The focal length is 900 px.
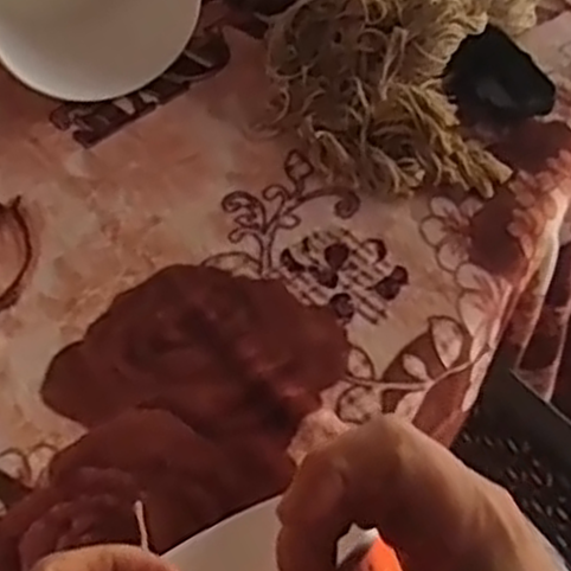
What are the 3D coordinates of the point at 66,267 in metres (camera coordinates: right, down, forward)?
(-0.142, -0.013, 0.595)

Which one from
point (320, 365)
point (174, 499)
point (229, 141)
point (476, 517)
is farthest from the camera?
point (229, 141)

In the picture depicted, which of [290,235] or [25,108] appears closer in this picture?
[290,235]

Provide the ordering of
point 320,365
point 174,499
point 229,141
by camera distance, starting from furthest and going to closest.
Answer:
point 229,141 > point 320,365 > point 174,499

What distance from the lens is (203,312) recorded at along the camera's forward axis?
1.822ft

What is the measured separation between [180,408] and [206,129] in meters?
0.246

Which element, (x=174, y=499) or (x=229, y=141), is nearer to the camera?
(x=174, y=499)

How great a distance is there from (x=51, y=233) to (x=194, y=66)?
0.200 meters

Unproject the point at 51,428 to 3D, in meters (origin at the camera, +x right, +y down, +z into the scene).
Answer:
(-0.129, 0.078, 0.514)

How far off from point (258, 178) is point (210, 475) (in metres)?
0.234

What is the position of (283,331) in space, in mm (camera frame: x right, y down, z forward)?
(-1, 27, 544)

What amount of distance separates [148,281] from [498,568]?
354 millimetres

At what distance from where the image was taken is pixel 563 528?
23.88 inches

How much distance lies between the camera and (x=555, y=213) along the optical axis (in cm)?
60.3

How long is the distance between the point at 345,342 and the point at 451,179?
0.149 metres

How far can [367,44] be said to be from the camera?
67.0 cm

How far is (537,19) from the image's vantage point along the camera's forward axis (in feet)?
2.412

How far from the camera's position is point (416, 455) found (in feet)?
0.878

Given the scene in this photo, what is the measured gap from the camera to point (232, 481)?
1.572ft

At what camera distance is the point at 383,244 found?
583 mm

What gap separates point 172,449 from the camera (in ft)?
1.615

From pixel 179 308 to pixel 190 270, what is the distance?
32 millimetres

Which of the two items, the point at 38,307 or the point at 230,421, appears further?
the point at 38,307
